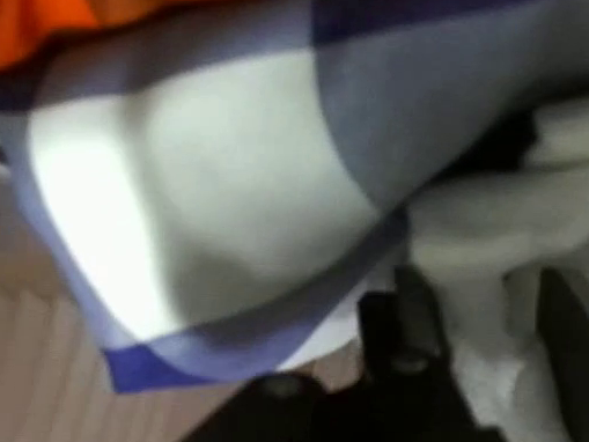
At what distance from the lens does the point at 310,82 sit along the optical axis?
10.4cm

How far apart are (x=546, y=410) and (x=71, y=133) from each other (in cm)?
8.8

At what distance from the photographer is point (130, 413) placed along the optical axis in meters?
0.210

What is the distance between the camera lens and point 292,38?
10.4 cm

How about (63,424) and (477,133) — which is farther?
(63,424)

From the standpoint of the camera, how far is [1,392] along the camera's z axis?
0.543ft

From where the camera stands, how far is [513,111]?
0.359 feet

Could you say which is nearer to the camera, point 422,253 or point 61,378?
point 422,253

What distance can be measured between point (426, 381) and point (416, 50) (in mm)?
50

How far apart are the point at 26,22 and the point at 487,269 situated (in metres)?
0.078

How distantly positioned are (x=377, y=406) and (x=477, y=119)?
0.043 metres

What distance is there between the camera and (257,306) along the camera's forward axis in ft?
0.434

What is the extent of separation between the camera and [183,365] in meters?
0.140

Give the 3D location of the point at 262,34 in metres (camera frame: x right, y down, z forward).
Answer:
(-0.004, -0.023, 0.107)

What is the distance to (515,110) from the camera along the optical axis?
11.0cm

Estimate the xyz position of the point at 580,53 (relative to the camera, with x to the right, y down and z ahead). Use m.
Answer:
(0.032, -0.019, 0.094)

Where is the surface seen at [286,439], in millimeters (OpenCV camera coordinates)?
(-1, 28, 109)

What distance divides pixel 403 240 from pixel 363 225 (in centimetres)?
1.4

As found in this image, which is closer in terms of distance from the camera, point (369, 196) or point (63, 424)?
point (369, 196)

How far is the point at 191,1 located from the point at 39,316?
3.23 inches

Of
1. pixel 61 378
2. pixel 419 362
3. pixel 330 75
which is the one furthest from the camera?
pixel 61 378

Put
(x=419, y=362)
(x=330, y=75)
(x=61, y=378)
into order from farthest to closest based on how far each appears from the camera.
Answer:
1. (x=61, y=378)
2. (x=419, y=362)
3. (x=330, y=75)

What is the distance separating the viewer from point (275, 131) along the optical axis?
108 mm
